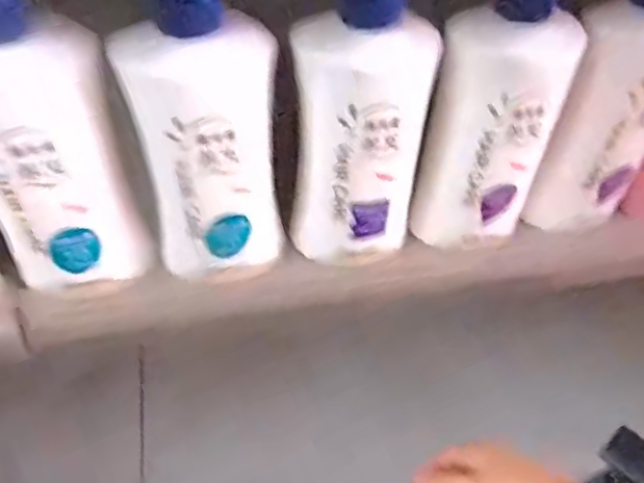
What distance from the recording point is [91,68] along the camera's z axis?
327 mm

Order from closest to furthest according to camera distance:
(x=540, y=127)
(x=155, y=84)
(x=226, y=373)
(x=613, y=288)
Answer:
(x=155, y=84) → (x=540, y=127) → (x=226, y=373) → (x=613, y=288)

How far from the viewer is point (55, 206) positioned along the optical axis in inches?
14.19

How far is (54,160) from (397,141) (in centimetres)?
19.9

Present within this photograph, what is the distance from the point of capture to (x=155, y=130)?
0.334 m

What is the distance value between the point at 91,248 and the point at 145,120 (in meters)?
0.104

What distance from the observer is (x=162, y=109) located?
1.065 ft

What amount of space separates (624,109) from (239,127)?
0.261 metres

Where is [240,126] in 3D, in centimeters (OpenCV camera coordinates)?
(-4.7, -6.7, 34.5)

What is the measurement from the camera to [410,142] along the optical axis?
373 millimetres

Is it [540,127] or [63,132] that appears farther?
[540,127]

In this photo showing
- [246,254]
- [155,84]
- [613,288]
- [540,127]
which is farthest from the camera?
[613,288]

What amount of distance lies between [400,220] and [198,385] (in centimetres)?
49.6

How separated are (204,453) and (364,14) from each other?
0.654 metres

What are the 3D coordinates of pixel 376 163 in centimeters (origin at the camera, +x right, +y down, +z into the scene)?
(3.5, -5.0, 37.2)

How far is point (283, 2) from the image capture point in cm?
33.5

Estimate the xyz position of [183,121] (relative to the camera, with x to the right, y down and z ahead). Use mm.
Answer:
(-76, -66, 327)

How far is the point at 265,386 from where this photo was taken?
82.8cm

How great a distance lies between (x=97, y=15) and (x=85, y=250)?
0.147 meters

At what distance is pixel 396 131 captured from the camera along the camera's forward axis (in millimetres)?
355

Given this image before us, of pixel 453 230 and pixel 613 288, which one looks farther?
pixel 613 288

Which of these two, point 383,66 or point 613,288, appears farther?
point 613,288

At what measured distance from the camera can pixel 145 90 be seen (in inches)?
12.66
